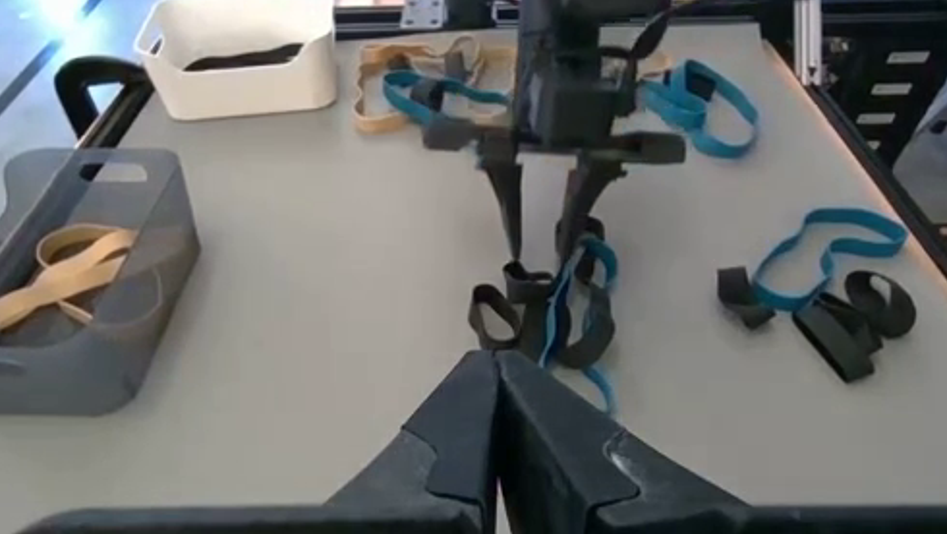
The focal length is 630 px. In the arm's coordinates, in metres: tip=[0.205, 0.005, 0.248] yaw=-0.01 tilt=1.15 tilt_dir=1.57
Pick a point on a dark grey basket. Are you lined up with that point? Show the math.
Dark grey basket: at (53, 366)
Going straight down, the gripper lands: below the image
Error right in the image ≈ -0.239 m
Error up in the image ≈ 0.158 m
Image right, in the arm's axes = (cos(yaw), sin(yaw)) = (cos(-0.01), sin(-0.01)) = (1.000, -0.010)
Image up, in the arm's axes = (-sin(yaw), cos(yaw)) = (0.010, 1.000)
Move = error right · image right + error up · image up = -0.239 · (1.000, -0.010) + 0.158 · (0.010, 1.000) = (-0.237, 0.160) m
New position = tip + move = (0.205, 0.005) + (-0.237, 0.160) = (-0.032, 0.165) m
Length of the move = √((-0.237)² + 0.160²) = 0.286 m
Lined up (within 0.02 m)? 0.286 ≥ 0.02, so no
